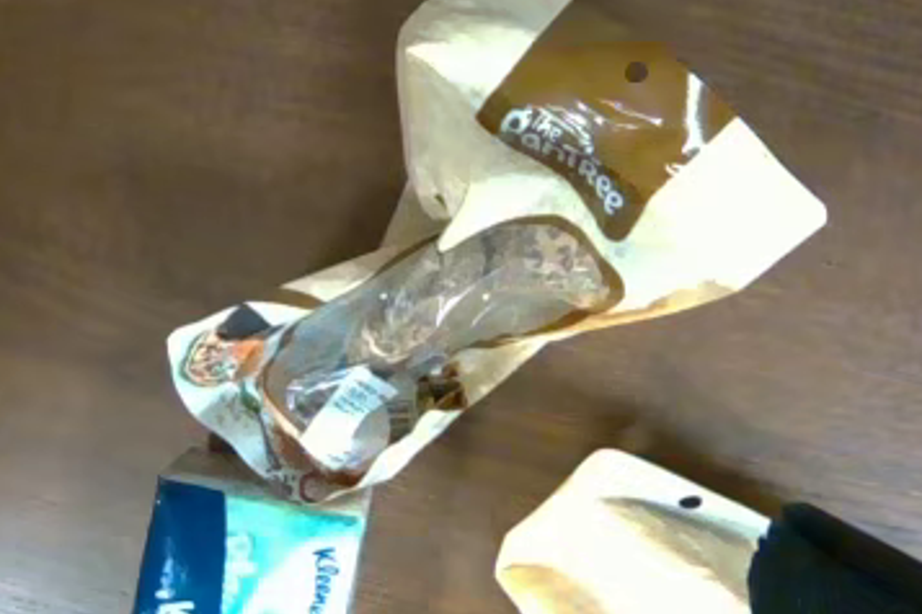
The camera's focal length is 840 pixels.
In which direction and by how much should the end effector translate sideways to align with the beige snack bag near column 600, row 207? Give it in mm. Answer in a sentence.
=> The lateral move that lines the hand up with the beige snack bag near column 600, row 207 is 88 mm to the right.
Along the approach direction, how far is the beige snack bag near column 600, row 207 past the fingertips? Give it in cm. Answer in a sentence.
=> Depth-wise, along the approach, the beige snack bag near column 600, row 207 lies in front of the fingers by 19.8 cm.
